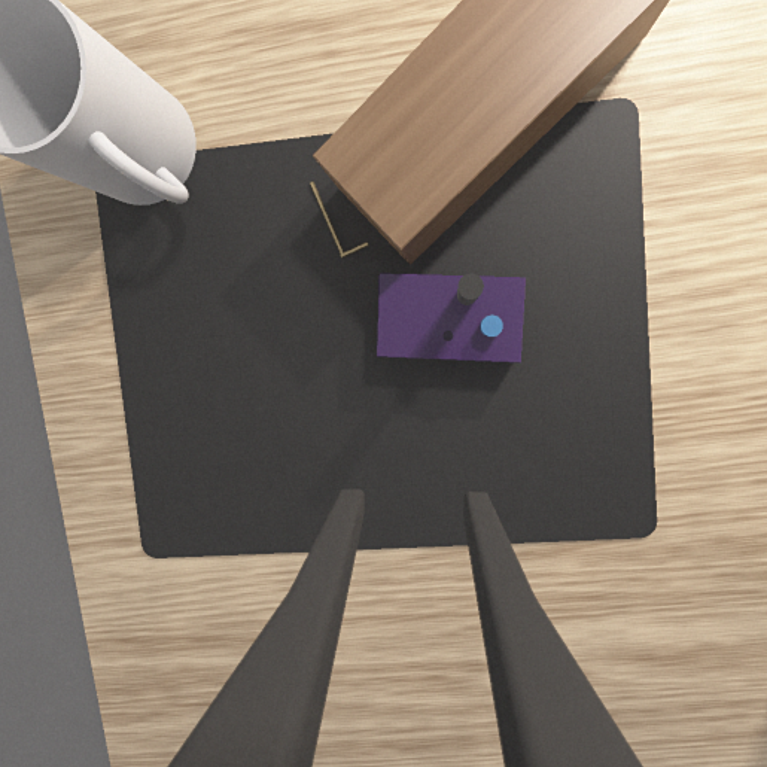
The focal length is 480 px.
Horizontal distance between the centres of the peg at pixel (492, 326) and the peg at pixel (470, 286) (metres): 0.026
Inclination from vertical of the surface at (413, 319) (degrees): 90
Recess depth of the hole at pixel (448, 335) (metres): 0.005
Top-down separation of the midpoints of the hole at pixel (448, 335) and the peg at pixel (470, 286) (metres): 0.030
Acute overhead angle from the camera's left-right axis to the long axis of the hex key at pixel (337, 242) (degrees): 66
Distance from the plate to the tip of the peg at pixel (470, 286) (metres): 0.064
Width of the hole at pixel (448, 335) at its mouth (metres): 0.007
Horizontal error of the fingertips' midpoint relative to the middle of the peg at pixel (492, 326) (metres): 0.063
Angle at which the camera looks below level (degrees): 80
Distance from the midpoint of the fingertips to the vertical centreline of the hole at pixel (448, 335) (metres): 0.046
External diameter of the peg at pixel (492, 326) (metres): 0.014
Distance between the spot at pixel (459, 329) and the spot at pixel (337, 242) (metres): 0.115
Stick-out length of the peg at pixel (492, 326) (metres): 0.013
